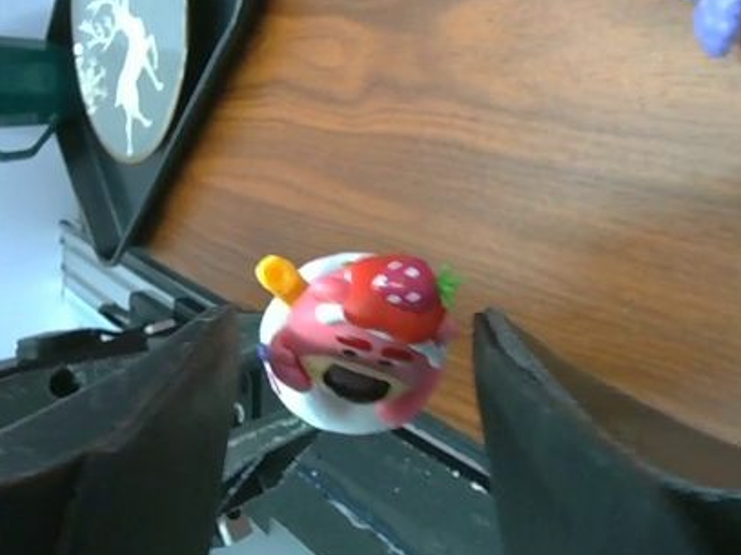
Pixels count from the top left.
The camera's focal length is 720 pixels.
How far must the fingertips go to be at the strawberry-capped toy?
2.0 cm
